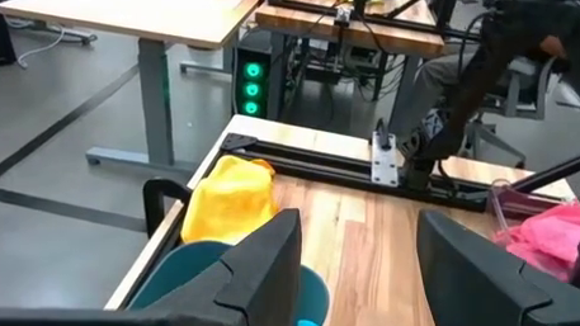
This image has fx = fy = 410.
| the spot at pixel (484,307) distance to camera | 7 cm |
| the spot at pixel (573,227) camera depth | 60 cm |
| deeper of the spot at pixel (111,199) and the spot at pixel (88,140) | the spot at pixel (88,140) |
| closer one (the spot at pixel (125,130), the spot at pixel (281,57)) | the spot at pixel (281,57) |
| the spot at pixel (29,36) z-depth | 340 cm |
